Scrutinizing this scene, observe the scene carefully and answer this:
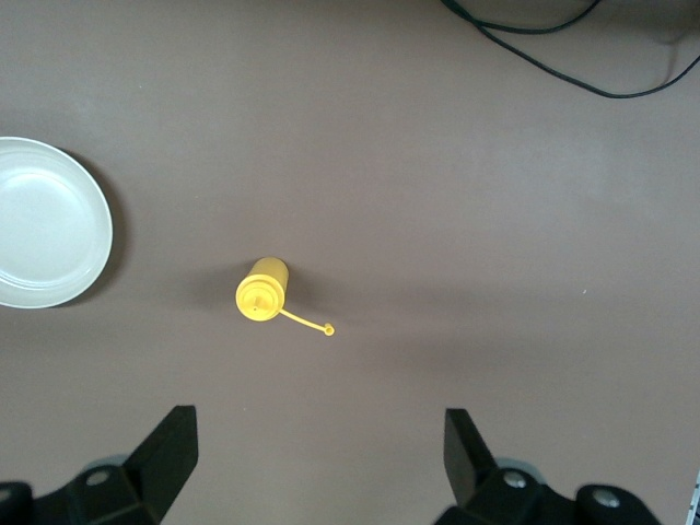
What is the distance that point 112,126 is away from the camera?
0.50m

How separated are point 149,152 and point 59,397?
342 mm

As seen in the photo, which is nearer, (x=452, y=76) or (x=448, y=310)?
(x=452, y=76)

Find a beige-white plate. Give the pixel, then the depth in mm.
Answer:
[45,225], 508 mm

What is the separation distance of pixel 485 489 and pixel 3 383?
65.6 cm

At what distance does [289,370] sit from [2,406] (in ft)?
1.21

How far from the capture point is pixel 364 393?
0.60m

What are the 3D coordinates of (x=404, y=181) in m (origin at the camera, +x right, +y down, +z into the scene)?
(0.067, -0.110, 0.556)

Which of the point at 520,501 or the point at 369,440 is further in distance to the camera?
the point at 369,440

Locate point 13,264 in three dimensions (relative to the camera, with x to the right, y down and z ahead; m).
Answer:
(-0.413, 0.000, 0.510)

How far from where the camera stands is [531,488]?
0.332 feet

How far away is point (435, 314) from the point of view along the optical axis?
0.59 meters

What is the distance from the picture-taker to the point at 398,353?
594 millimetres

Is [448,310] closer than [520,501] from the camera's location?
No

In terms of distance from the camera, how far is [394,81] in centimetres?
53.4

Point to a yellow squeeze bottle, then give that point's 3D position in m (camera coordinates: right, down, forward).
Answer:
(261, 290), at (-0.088, 0.025, 0.408)

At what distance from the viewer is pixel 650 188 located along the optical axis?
0.60m

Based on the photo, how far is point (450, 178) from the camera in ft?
1.85

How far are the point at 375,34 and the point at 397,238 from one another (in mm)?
257
